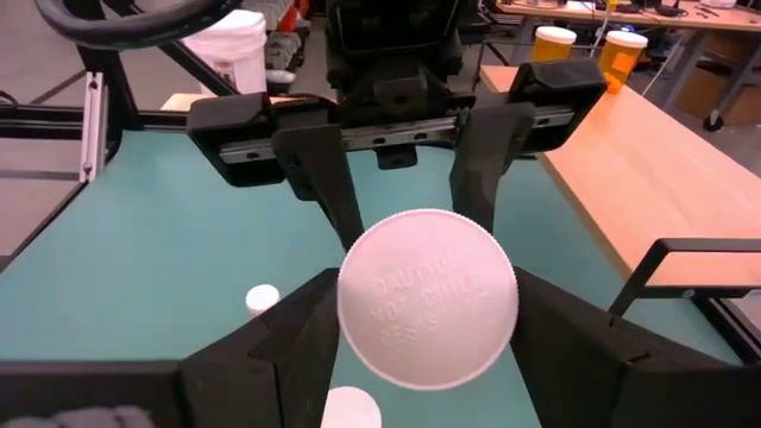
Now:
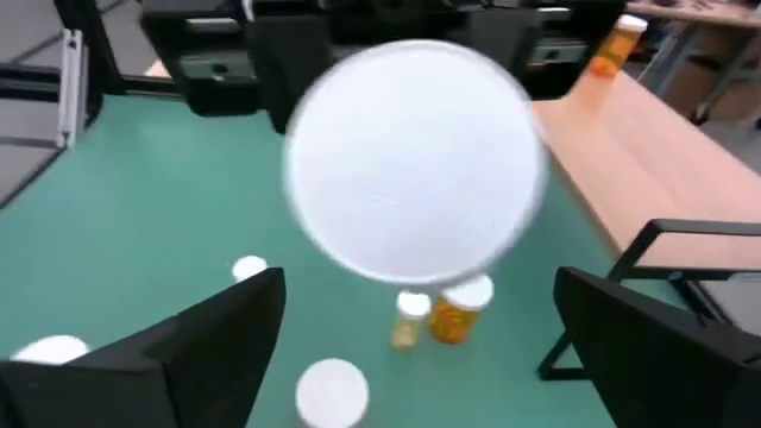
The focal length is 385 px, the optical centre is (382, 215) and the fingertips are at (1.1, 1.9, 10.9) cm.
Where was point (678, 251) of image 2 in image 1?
[689, 270]
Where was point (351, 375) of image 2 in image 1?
[365, 400]
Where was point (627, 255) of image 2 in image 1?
[636, 274]
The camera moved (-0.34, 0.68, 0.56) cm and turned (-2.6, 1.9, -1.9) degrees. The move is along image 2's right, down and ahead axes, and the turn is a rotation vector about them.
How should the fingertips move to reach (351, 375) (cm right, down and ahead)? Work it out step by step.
In image 1: (365, 400)
Lens distortion: small
Corrected for the turn = (365, 400) rotated by (2.6, -1.9, 1.9) degrees = (347, 378)
Parallax in x = 347 − 351 = -4 px, too small to triangulate
Depth by eye ≈ 24.7 cm
Right of the camera = (x − centre x) × depth / focal length = (351 − 382) × 24.7 / 385 = -2.0 cm
Down from the camera = (y − centre y) × depth / focal length = (375 − 215) × 24.7 / 385 = 10.3 cm
Offset = (right, down, depth) − fingertips = (-2.0, 10.3, 24.7) − (1.1, 1.9, 10.9) = (-3.1, 8.4, 13.8) cm
Between the fingers? no
